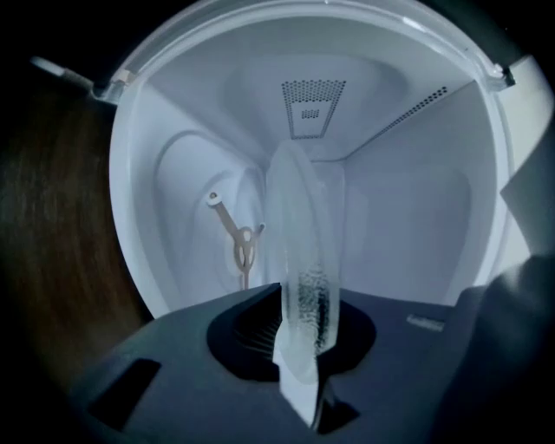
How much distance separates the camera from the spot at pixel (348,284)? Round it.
It's 0.25 m away.
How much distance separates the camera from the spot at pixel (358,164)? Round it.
It's 0.20 m away.
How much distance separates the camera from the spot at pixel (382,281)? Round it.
It's 0.15 m away.
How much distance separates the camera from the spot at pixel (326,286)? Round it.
It's 0.08 m away.
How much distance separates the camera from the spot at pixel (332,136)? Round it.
It's 0.17 m away.
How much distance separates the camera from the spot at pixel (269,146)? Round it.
It's 0.19 m away.
